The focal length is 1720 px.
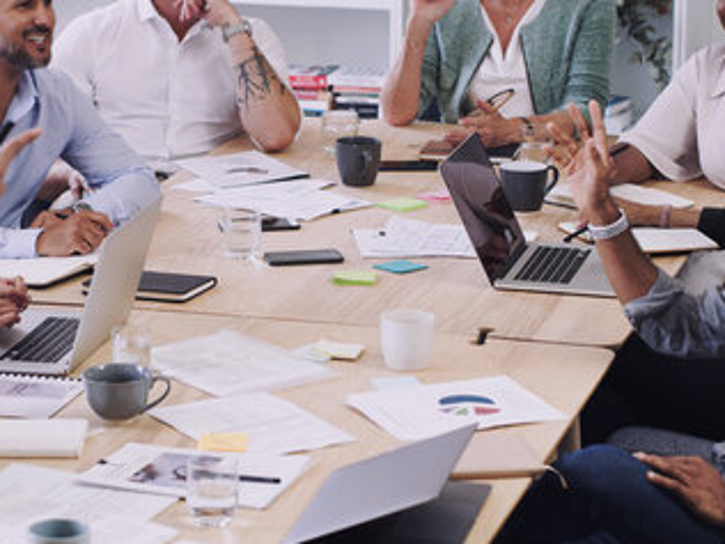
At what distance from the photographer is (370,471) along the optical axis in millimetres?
2188

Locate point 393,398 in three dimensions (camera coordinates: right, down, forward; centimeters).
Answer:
(5, 19, 255)

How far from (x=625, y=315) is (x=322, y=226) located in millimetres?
882

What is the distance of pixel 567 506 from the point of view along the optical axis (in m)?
2.63

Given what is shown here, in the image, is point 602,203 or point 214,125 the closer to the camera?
point 602,203

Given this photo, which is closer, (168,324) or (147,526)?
(147,526)

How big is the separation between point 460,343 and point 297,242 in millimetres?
690

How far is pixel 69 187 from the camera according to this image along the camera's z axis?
12.9 ft

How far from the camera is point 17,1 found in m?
3.59

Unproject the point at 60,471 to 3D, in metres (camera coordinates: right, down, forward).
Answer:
(-0.40, 0.26, 2.25)

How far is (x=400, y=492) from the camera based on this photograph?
6.79 ft

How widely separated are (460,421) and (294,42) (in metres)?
3.44

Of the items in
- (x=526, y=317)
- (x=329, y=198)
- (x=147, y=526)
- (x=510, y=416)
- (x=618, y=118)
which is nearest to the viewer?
(x=147, y=526)

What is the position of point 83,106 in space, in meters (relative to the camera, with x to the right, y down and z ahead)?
(-0.62, -0.37, 3.78)

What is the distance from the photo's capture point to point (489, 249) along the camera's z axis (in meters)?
3.21

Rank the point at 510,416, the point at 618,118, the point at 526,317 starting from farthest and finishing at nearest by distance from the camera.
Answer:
1. the point at 618,118
2. the point at 526,317
3. the point at 510,416

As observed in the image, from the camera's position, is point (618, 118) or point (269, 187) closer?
point (269, 187)

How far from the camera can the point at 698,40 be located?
17.6 feet

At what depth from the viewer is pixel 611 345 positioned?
112 inches

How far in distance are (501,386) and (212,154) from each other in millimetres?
1732

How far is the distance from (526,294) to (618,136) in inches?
48.3

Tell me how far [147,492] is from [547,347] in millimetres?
880

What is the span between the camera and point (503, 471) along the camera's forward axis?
90.3 inches
